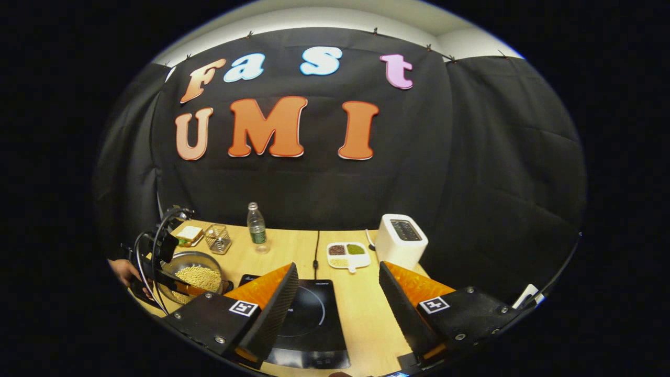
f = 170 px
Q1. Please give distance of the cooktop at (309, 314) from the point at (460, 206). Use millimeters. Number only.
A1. 895

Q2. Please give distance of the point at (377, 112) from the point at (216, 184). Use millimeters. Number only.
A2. 864

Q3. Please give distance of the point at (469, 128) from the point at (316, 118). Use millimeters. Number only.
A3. 797

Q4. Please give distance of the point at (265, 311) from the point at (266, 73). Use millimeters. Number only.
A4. 861

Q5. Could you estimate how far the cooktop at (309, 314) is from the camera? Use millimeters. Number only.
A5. 281

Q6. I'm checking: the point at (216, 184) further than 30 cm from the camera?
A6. yep

